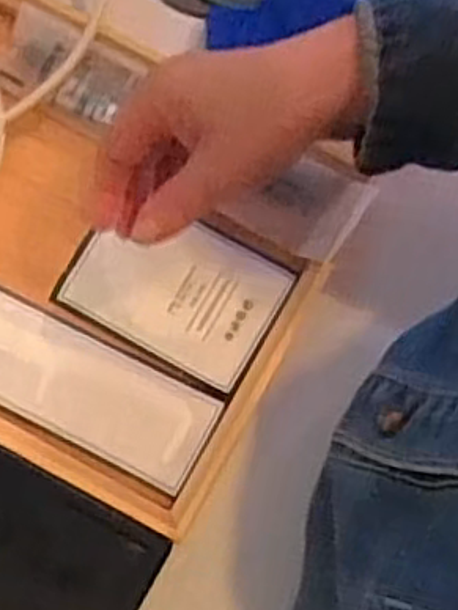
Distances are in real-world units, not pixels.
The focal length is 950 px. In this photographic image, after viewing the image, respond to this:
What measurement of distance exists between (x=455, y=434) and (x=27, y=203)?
294mm

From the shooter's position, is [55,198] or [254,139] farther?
[55,198]

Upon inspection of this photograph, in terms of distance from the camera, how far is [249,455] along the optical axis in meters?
0.468

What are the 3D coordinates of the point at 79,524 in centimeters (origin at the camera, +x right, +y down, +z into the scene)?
(-7.1, 10.5, 44.2)

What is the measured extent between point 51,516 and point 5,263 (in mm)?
140

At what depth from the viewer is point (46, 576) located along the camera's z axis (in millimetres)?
437

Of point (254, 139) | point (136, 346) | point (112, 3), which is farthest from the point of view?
point (112, 3)

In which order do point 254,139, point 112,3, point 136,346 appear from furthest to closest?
point 112,3 > point 136,346 > point 254,139

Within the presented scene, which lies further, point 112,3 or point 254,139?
point 112,3

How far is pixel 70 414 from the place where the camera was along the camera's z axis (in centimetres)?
47.5

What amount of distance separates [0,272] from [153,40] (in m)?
0.160

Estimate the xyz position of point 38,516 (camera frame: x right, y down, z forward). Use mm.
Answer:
(-91, 101, 443)

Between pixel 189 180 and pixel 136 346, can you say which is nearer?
pixel 189 180

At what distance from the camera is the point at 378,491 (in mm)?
327

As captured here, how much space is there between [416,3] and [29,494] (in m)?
0.271

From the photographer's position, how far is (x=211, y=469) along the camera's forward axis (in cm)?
46.7

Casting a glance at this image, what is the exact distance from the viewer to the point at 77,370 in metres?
0.483

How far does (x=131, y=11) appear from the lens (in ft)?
1.809

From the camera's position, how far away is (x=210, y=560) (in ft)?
1.477

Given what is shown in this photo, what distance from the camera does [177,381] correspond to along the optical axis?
487 millimetres

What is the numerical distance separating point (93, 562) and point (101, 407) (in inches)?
3.19

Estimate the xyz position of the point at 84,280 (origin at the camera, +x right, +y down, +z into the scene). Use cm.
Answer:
(-7.6, -1.2, 50.0)
